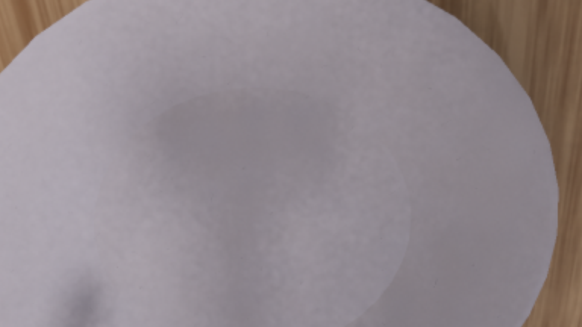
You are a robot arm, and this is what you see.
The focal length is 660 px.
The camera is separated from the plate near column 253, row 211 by 22.6 cm.
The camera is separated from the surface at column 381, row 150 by 21.9 cm.
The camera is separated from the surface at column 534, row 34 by 20.9 cm.
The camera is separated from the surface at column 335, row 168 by 22.1 cm.
